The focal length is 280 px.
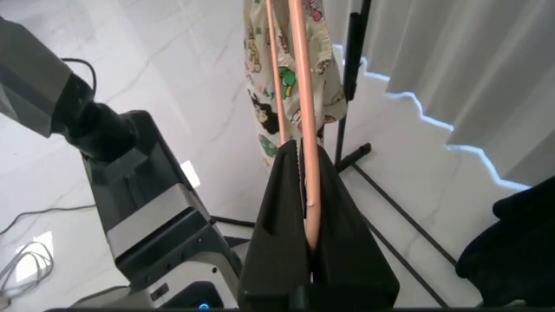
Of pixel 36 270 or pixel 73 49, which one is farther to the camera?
pixel 73 49

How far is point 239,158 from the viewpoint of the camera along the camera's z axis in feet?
4.506

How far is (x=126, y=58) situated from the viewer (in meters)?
1.893

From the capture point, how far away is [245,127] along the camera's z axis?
1470mm

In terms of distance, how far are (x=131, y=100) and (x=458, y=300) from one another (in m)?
1.849

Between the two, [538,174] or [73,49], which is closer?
[538,174]

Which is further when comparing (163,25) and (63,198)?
(163,25)

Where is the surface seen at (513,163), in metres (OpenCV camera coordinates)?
(0.998, 0.031, 1.162)

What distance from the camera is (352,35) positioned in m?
0.720

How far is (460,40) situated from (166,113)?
1.447m

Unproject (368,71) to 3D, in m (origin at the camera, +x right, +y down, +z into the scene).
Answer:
(0.531, -0.480, 1.594)

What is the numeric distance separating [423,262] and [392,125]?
2.121 feet

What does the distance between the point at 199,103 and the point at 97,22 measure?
1371 millimetres

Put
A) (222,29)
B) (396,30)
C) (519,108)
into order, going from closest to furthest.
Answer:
1. (519,108)
2. (396,30)
3. (222,29)

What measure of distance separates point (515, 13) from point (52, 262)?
200.9cm

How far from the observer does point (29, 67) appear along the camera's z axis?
1.157 feet

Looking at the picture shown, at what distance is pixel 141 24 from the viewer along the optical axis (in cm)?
208.5

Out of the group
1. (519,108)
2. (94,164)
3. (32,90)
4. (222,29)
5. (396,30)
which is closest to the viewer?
(32,90)

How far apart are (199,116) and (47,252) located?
92.9cm

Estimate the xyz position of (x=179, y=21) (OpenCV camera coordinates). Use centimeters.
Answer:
(-69.4, -98.2, 204.0)

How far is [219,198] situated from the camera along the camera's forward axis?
50.05 inches

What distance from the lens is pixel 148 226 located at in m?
0.434

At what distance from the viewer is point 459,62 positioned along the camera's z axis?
1.168 meters
